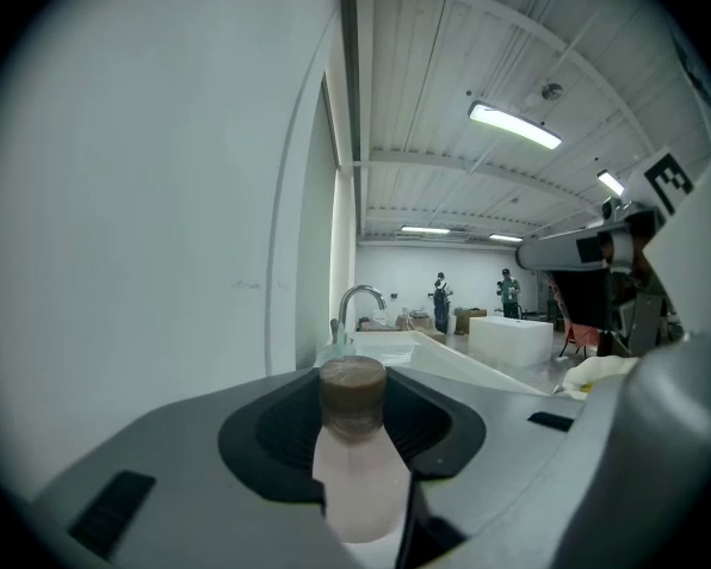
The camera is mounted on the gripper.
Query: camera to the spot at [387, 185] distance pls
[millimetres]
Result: 2902 mm or so.
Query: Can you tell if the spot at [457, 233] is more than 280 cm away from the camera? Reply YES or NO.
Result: YES
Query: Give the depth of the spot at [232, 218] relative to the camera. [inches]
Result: Estimated at 5.3 in.
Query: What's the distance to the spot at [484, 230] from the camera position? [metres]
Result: That's 4.307 m.
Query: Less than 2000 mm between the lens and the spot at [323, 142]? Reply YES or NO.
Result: YES
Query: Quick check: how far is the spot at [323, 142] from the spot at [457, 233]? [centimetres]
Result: Looks like 429.3 cm.
